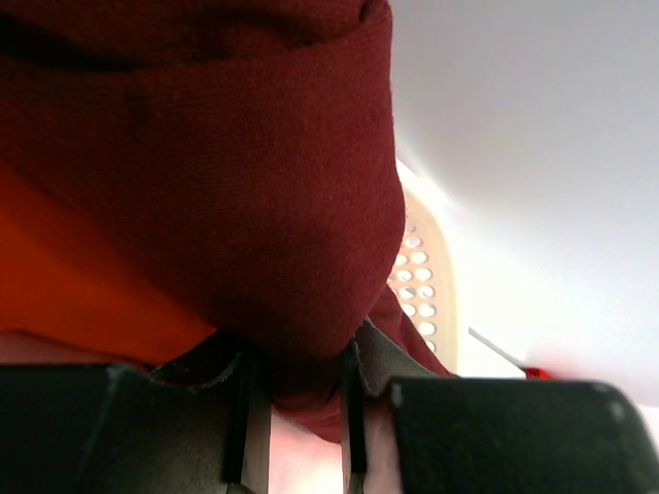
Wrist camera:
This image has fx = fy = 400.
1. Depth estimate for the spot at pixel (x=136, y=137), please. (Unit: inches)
2.7 in
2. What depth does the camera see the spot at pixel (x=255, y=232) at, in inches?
3.2 in
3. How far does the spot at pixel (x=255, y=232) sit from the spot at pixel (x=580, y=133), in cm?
15.6 cm
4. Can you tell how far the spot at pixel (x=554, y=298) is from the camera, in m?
0.348 m
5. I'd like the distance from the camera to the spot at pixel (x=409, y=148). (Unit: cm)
20.9 cm
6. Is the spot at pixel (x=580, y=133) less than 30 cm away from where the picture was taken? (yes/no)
yes
